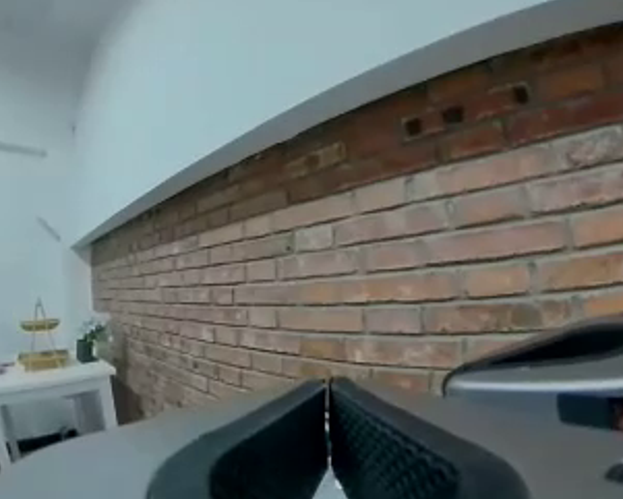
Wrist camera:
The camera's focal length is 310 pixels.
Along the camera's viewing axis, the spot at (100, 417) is 189.3 cm out.
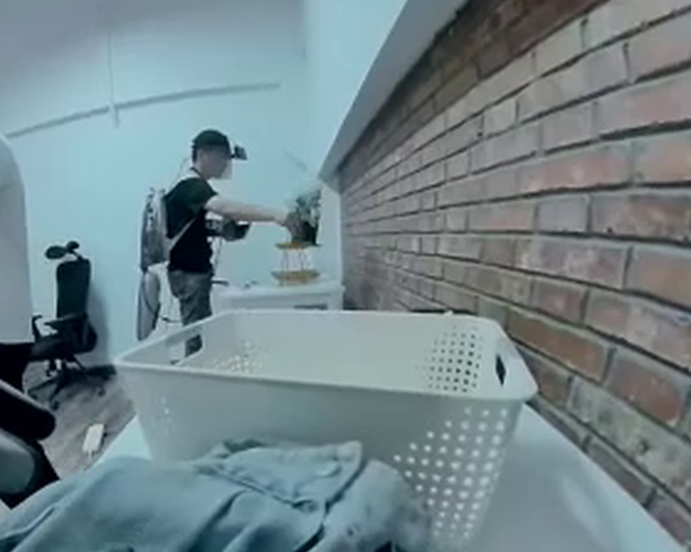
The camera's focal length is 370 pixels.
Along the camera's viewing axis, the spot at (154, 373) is 26.9 cm out.
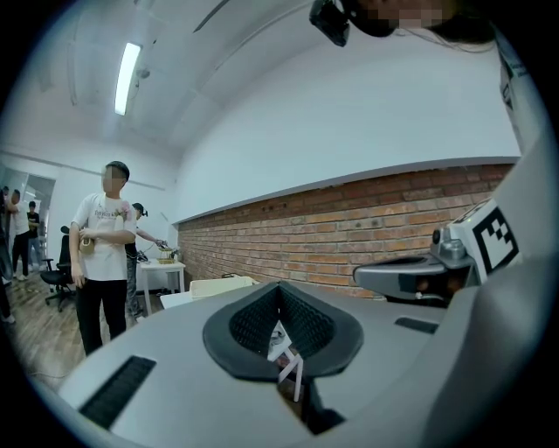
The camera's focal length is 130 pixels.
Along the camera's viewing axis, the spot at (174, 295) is 69.9 cm out.
